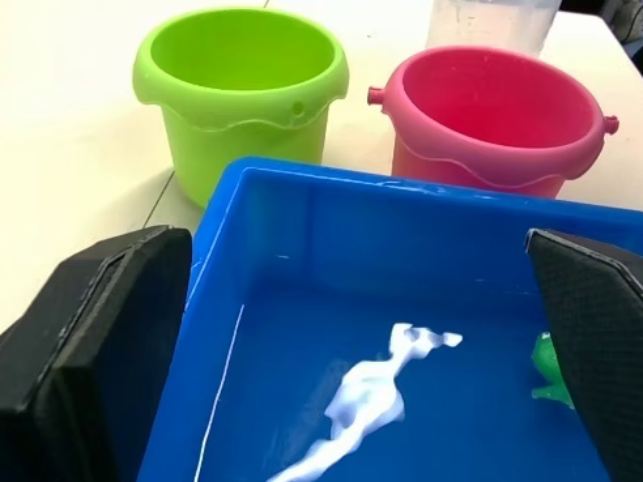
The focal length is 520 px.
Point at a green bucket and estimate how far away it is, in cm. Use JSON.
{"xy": [246, 81], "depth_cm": 34.0}
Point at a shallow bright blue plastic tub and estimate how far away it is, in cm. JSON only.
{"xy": [313, 257], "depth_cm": 24.3}
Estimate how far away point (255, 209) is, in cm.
22.8
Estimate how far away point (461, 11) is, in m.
0.367
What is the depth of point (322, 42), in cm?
30.4
